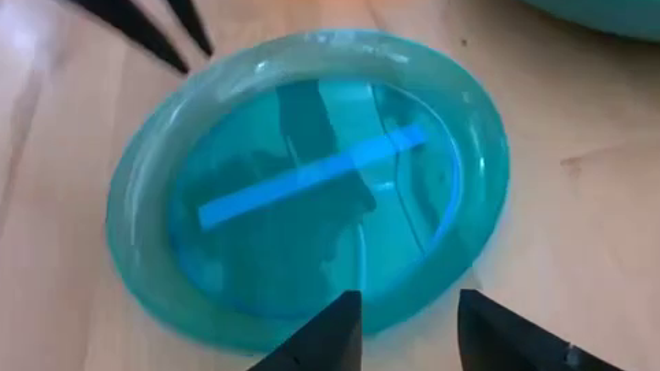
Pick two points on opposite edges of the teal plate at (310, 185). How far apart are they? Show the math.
Physical size ≈ 15.5 cm
Edge pixels: (107, 221), (507, 154)
Size in the image = √((507 - 107)² + (221 - 154)²) = 406 px
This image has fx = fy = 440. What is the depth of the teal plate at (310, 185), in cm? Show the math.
Depth = focal length · physical size / size in the image = 440 · 15.5 / 406 = 16.8 cm
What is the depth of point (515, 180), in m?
0.166
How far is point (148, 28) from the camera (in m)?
0.163
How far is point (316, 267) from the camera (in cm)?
15.7
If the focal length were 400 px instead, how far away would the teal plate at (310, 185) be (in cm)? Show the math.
Depth = focal length · physical size / size in the image = 400 · 15.5 / 406 = 15.3 cm
